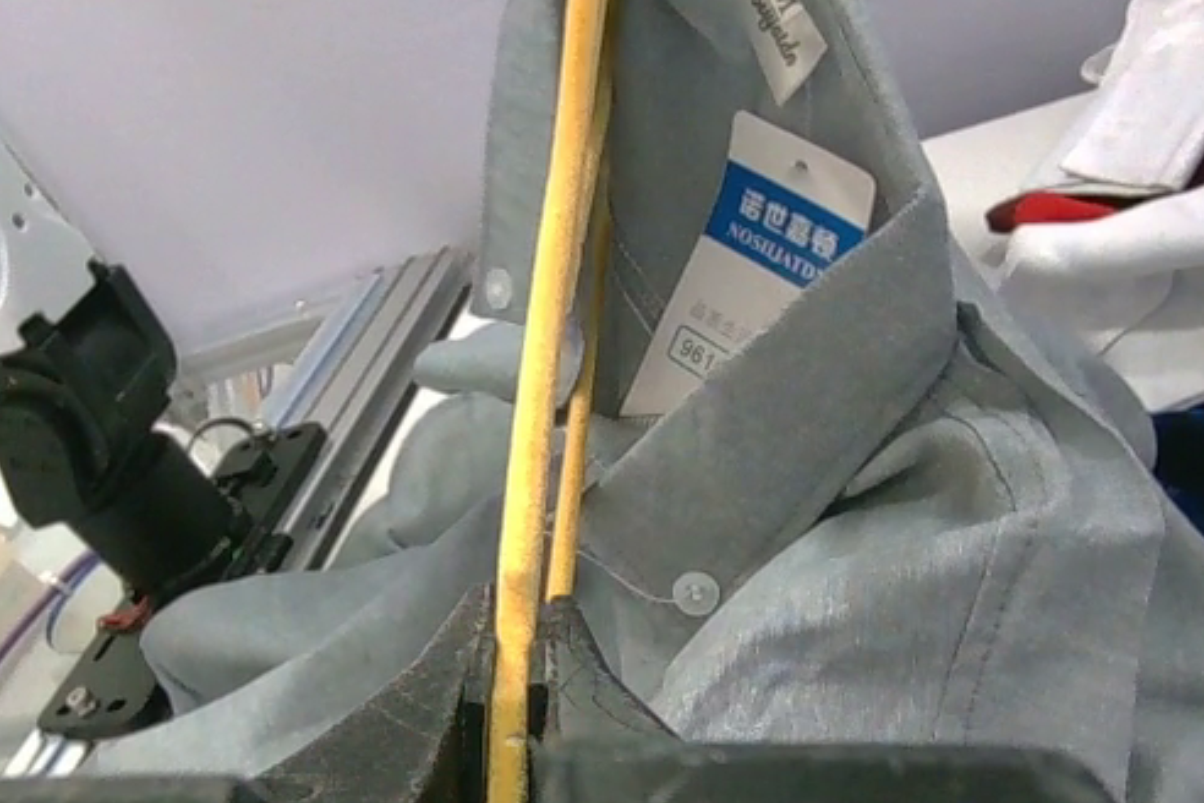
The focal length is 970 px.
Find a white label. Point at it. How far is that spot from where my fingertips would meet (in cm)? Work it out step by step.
Where the fingertips would meet: pixel (544, 599), depth: about 14.9 cm
White label: pixel (786, 42), depth: about 21.7 cm
Forward = object depth - fingertip depth = 21.7 - 14.9 = 6.8 cm
Right of the fingertips: about 5.4 cm
Down from the fingertips: about -11.8 cm
Distance = sqrt(forward^2 + right^2 + down^2) = sqrt(6.8^2 + 5.4^2 + (-11.8)^2) = 14.7 cm
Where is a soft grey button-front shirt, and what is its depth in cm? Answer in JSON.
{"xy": [901, 532], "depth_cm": 19.9}
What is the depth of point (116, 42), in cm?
61.6
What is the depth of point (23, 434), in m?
0.387
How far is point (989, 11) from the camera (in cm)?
48.7
